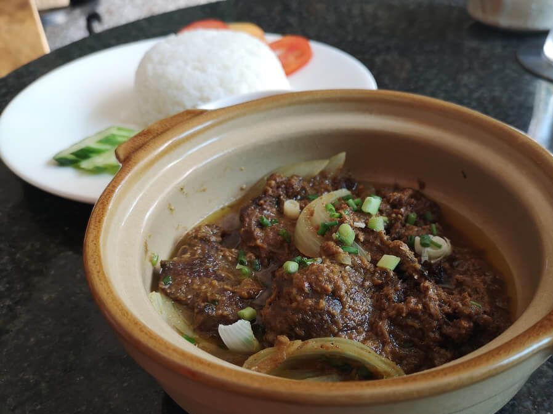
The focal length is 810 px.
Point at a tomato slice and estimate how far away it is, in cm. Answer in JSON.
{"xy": [205, 25], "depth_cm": 54.9}
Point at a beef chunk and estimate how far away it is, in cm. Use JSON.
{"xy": [207, 278], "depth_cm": 32.6}
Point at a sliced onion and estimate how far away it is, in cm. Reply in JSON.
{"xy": [319, 349], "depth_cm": 28.4}
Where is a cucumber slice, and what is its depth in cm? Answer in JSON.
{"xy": [96, 151], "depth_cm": 42.3}
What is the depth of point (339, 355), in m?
0.285
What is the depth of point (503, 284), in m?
0.328
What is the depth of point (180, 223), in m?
0.347
